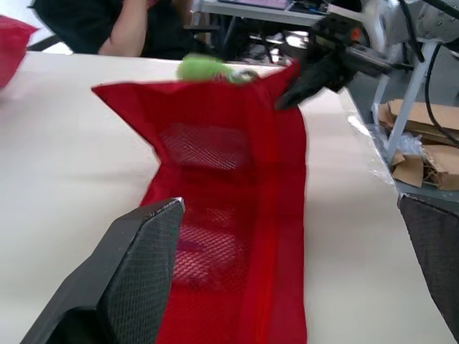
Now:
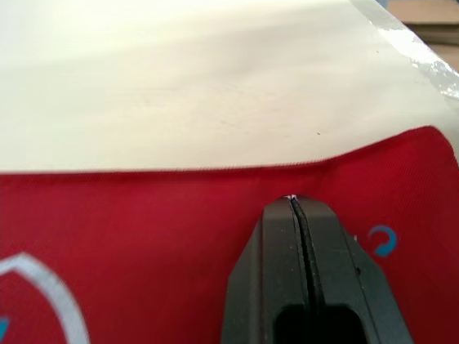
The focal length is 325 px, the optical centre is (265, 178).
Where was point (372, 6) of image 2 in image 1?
[358, 119]
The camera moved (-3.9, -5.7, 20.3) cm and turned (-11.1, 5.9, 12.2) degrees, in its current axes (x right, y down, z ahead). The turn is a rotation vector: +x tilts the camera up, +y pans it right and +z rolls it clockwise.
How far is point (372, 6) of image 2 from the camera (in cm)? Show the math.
In image 1: (358, 119)
Lens distortion: small
With the camera's turn undone = (358, 119) rotated by (11.1, -5.9, -12.2) degrees = (306, 37)
Parallax in x = 306 - 372 = -66 px
Pixels from centre = 306 - 265 = 41 px
Depth = (focal length * move right - pixels from centre * move ahead) / parallax = (325 * (-3.9) - 41 * 20.3) / (-66) = (-1267.5 - 832.3) / (-66) = -2099.8 / (-66) = 31.8 cm
